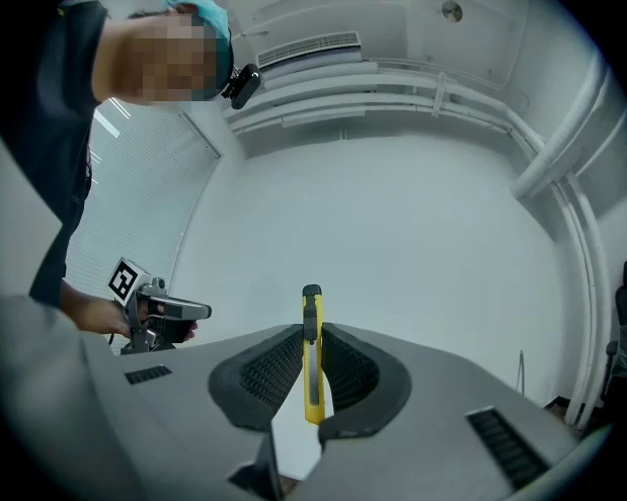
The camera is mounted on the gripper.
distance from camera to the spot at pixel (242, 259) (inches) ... 44.1
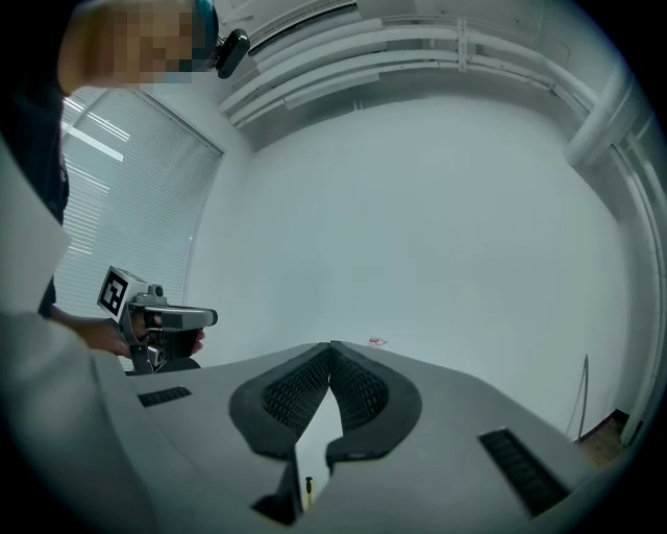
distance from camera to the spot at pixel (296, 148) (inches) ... 44.7
